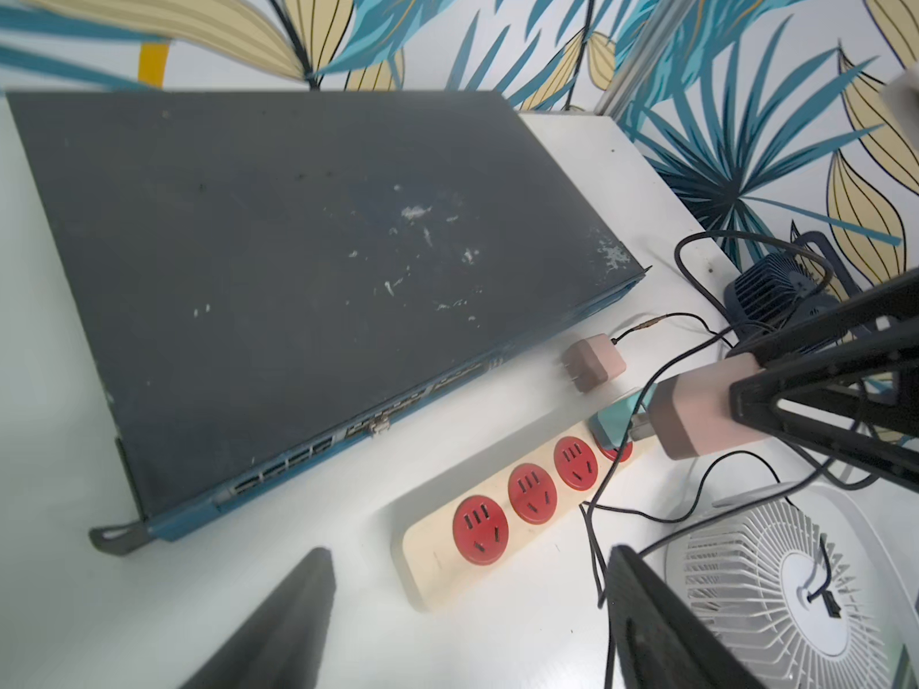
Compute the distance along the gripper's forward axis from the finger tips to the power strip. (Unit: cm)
10.2cm
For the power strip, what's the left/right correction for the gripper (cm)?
right 0.9cm
